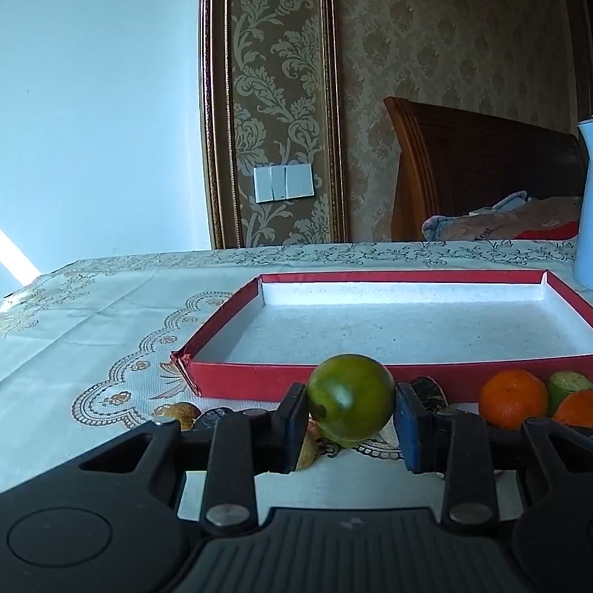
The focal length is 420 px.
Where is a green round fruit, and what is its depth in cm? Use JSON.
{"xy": [351, 402], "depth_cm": 13.9}
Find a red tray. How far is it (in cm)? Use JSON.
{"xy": [457, 381], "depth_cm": 24.6}
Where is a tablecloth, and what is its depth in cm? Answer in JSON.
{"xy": [51, 368], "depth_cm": 31.2}
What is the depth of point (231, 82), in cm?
88.7
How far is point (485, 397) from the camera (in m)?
0.23
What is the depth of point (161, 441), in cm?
8.3
